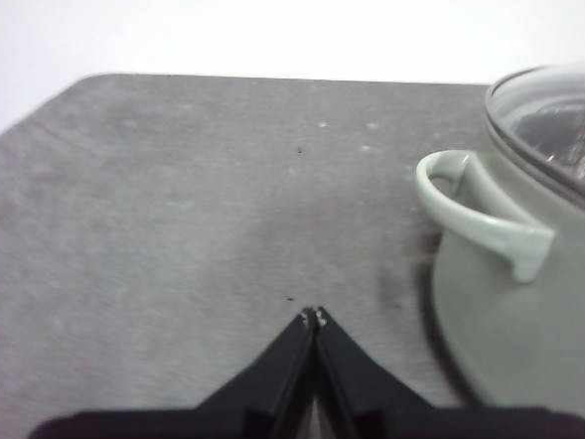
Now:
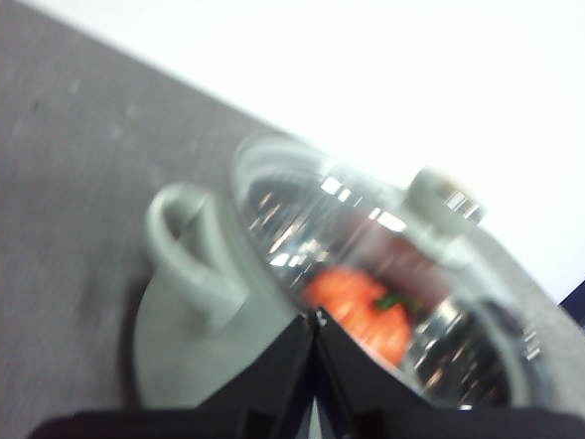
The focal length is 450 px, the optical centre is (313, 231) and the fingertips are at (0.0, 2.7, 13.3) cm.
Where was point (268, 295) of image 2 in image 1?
out of view
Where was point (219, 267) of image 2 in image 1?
[508, 213]
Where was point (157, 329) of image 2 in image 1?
[458, 297]
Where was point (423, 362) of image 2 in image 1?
out of view
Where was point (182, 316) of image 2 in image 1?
[481, 276]
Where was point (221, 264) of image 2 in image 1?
[511, 209]
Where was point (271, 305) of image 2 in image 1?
out of view
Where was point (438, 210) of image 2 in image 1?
out of view
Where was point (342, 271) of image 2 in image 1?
out of view
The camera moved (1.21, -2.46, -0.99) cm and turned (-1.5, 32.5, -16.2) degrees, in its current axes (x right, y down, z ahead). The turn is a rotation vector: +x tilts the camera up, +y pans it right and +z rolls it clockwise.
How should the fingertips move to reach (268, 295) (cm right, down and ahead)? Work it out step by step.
Match in image 1: out of view, so can't triangulate
Estimated depth ≈ 19.8 cm
Right of the camera = (x - centre x) * depth / focal length = (268 - 313) * 19.8 / 450 = -2.0 cm
Down from the camera = (y - centre y) * depth / focal length = (295 - 231) * 19.8 / 450 = 2.8 cm
From the fingertips = (right, down, depth) - fingertips = (-2.0, 2.8, 19.8) - (0.0, 2.7, 13.3) = (-2.0, 0.1, 6.5) cm
Between the fingers? no
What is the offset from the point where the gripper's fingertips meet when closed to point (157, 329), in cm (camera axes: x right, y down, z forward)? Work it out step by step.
Match in image 1: (458, 297)
Lens distortion: small
Corrected for the turn = (458, 297) rotated by (1.5, -32.5, 16.2) degrees = (176, 285)
Shift in y = 285 - 329 = -44 px
Pixels from centre = 285 - 231 = 54 px
Depth = (focal length * move down - pixels from centre * move ahead) / shift = (450 * (-2.46) - 54 * (-0.99)) / (-44) = (-1107 - (-53.46)) / (-44) = -1053.54 / (-44) = 23.9 cm
Right of the camera = (x - centre x) * depth / focal length = (157 - 313) * 23.9 / 450 = -8.3 cm
Down from the camera = (y - centre y) * depth / focal length = (329 - 231) * 23.9 / 450 = 5.2 cm
From the fingertips = (right, down, depth) - fingertips = (-8.3, 5.2, 23.9) - (0.0, 2.7, 13.3) = (-8.3, 2.5, 10.6) cm
Between the fingers? no
